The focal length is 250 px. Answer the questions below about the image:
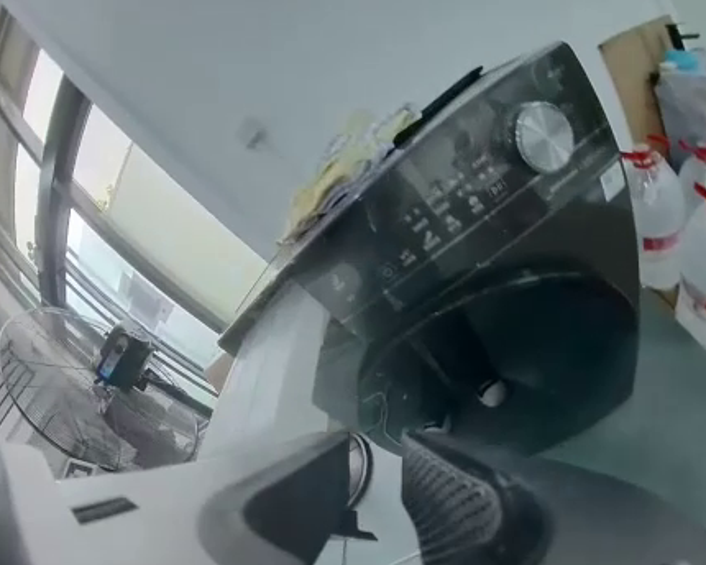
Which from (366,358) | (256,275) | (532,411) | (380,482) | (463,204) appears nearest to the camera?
(463,204)

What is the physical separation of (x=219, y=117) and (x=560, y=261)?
1.14m

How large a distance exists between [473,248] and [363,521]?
1088 mm

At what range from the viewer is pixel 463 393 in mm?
629

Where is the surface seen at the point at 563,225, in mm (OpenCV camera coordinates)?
(228, -68, 216)

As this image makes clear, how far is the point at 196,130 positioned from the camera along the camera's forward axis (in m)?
0.85

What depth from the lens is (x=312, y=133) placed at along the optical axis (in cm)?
84.8

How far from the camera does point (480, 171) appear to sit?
0.667 feet

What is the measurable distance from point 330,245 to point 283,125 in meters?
0.83

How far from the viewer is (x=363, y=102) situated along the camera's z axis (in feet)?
2.56

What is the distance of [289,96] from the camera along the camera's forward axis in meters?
0.78

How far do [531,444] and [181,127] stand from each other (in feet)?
5.41

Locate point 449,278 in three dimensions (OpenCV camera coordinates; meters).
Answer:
(0.105, -0.006, 0.260)

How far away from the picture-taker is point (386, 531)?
0.64 m

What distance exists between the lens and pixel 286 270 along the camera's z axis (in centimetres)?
27.5

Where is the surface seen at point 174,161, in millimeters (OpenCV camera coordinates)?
(-762, -526, 909)

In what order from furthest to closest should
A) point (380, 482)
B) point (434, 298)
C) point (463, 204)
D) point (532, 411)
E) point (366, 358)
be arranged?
point (380, 482), point (532, 411), point (366, 358), point (434, 298), point (463, 204)

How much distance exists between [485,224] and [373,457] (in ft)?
3.55

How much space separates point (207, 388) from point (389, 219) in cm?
275.8

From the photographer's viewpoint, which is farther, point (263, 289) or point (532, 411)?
point (532, 411)

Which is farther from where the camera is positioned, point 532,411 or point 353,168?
point 532,411

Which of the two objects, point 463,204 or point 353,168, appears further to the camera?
point 353,168

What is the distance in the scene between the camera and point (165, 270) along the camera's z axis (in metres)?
1.58
